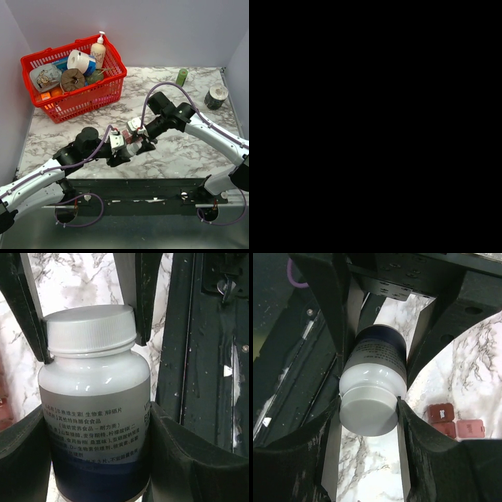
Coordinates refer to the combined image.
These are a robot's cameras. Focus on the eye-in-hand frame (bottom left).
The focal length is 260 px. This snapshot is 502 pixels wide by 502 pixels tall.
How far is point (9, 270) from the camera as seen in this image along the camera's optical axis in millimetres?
76

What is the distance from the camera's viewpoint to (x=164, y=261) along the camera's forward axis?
1.311ft

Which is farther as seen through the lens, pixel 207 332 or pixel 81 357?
pixel 207 332

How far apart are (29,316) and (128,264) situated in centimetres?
4.1

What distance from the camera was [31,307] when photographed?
8.8 centimetres

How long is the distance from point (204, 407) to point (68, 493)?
0.246 metres

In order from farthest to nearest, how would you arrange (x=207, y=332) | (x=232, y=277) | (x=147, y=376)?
1. (x=232, y=277)
2. (x=207, y=332)
3. (x=147, y=376)

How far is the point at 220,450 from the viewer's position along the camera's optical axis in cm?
8.1

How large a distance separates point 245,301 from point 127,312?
347 millimetres

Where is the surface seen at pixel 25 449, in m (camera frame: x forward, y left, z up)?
(0.092, 0.036, -0.026)

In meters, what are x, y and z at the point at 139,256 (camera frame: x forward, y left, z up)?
(0.085, -0.005, 0.040)

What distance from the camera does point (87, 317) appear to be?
0.094m

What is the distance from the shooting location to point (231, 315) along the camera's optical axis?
14.71 inches

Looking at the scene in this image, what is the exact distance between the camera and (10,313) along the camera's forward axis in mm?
347

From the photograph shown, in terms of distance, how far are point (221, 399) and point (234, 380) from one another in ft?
0.110

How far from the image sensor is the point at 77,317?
3.77 inches

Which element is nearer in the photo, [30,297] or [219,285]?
[30,297]
